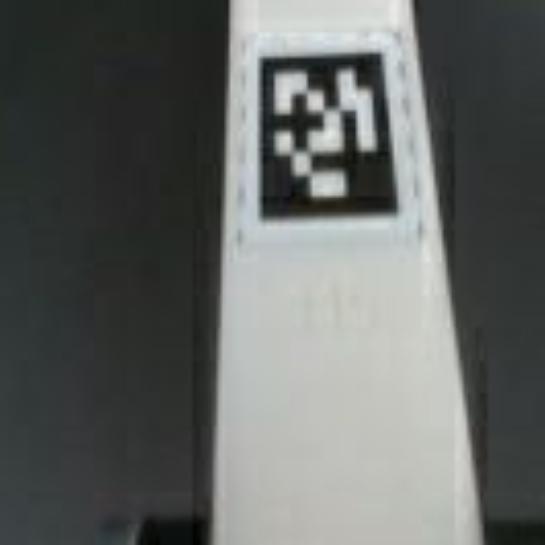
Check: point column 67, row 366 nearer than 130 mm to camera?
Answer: No.
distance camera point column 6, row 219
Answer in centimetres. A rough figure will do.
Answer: 19 cm.
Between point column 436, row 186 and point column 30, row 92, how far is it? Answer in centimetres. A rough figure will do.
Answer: 12 cm.
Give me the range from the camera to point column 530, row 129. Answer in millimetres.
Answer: 182 mm.
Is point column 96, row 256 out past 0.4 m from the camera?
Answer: No.
